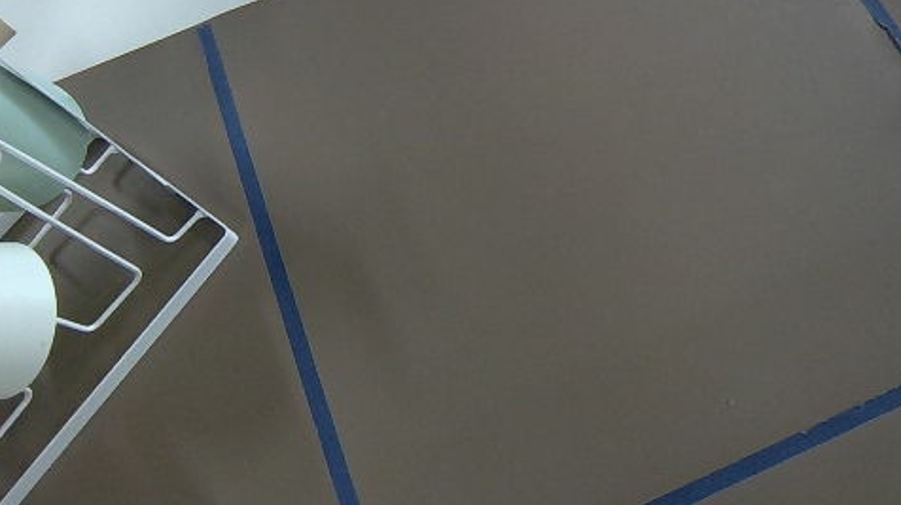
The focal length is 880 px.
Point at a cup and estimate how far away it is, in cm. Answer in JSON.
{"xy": [4, 282], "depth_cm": 40.6}
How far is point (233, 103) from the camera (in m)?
0.563
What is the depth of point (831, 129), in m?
0.523
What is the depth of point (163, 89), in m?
0.570
